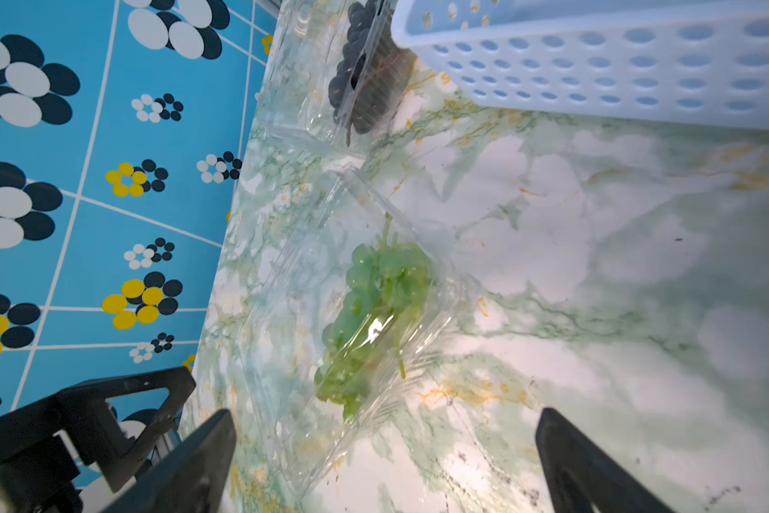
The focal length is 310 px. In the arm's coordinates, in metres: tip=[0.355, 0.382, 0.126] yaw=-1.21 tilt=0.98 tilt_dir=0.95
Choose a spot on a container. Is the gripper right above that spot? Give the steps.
Container: at (644, 49)
Going straight down, the gripper lands at: (507, 392)
Gap right in the picture ≈ 0.085 m
Gap up in the picture ≈ 0.119 m
Picture right, in the arm's axes = (cos(yaw), sin(yaw)) = (cos(-1.21), sin(-1.21)) = (0.353, -0.936)
Picture up, in the arm's axes = (-sin(yaw), cos(yaw)) = (0.936, 0.353)
Move = gap right × picture right + gap up × picture up = 0.085 × (0.353, -0.936) + 0.119 × (0.936, 0.353) = (0.141, -0.038) m
New position = tip + move = (0.355, 0.382) + (0.141, -0.038) = (0.496, 0.344) m
Length of the move = √(0.141² + (-0.038)²) = 0.146 m
Lined up (within 0.02 m)? 0.146 ≥ 0.02, so no
